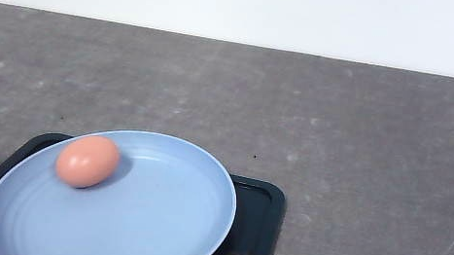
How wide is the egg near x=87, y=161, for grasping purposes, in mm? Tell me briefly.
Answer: In reality, the egg near x=87, y=161 is 55mm wide.
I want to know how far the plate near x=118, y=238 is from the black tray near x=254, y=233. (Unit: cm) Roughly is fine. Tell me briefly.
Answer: distance from the plate near x=118, y=238 to the black tray near x=254, y=233 is roughly 11cm
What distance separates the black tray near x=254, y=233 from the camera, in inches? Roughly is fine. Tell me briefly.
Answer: Measured from the camera, the black tray near x=254, y=233 is 15in away.
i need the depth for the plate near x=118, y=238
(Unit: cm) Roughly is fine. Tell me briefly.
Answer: The plate near x=118, y=238 has a depth from the camera of 36cm.
